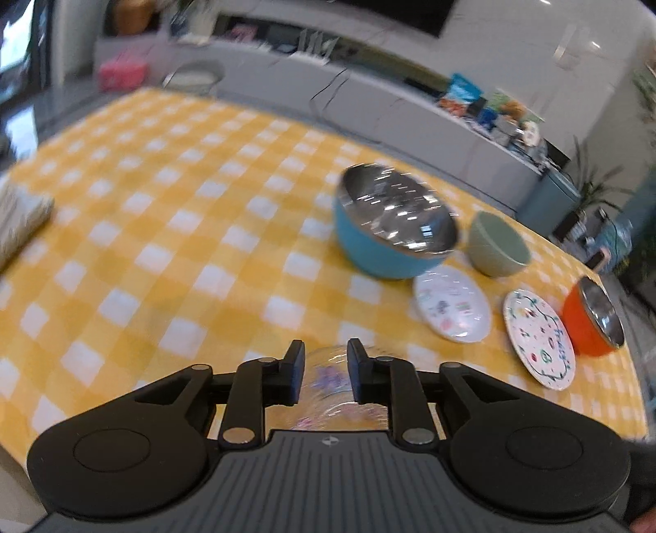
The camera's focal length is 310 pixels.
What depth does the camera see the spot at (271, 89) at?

140.5 centimeters

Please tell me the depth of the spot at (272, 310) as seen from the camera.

23.9 centimeters

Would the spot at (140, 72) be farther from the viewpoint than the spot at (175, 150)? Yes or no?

yes

